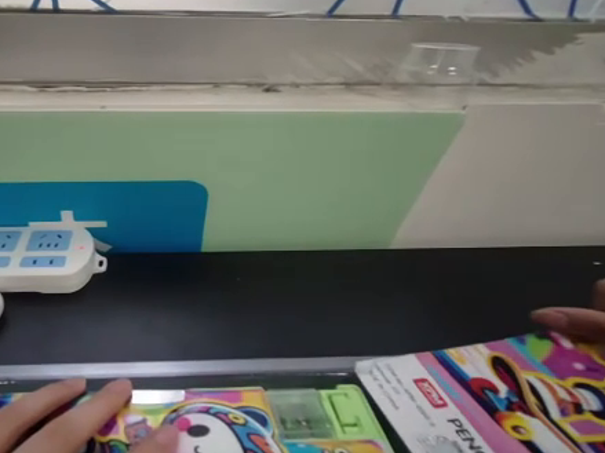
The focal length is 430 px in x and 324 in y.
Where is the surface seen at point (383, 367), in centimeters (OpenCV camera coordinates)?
(4.0, 10.4, 27.9)

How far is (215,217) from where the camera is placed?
402mm

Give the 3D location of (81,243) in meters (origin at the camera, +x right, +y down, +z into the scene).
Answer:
(-0.175, 0.020, 0.320)

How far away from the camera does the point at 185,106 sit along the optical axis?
0.951ft

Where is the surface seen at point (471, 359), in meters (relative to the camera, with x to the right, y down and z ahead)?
(0.089, 0.101, 0.304)

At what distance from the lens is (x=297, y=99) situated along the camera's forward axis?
0.33 meters

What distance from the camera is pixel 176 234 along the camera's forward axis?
1.257ft

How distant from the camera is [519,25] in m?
0.41

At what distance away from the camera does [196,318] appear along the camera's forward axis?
332 mm

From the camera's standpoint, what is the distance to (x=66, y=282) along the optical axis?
293 millimetres

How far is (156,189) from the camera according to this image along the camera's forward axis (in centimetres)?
34.3

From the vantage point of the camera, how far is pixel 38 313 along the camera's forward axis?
28.2cm
